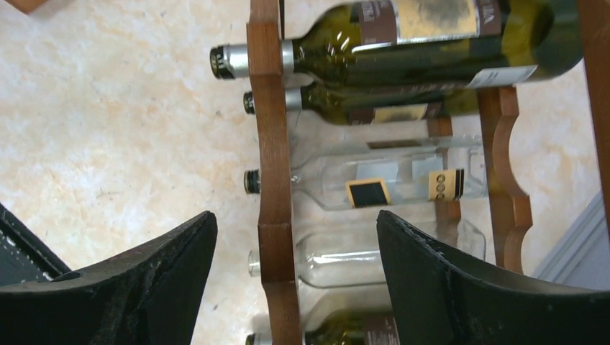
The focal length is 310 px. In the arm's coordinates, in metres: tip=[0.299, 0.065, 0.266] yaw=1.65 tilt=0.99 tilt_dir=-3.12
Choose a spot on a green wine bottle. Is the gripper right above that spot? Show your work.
Green wine bottle: pixel (373, 106)
Where the gripper would land: (296, 217)
Error right in the picture ≈ 0.096 m
Error up in the picture ≈ 0.118 m
Picture right, in the arm's axes = (cos(yaw), sin(yaw)) = (cos(1.65), sin(1.65)) = (-0.079, 0.997)
Picture up, in the arm's axes = (-sin(yaw), cos(yaw)) = (-0.997, -0.079)
Move = error right × picture right + error up × picture up = 0.096 × (-0.079, 0.997) + 0.118 × (-0.997, -0.079) = (-0.125, 0.086) m
Goal = tip + move = (0.299, 0.065) + (-0.125, 0.086) = (0.174, 0.151) m
Distance to move = √((-0.125)² + 0.086²) = 0.152 m
Lined up (within 0.02 m)? 0.152 ≥ 0.02, so no
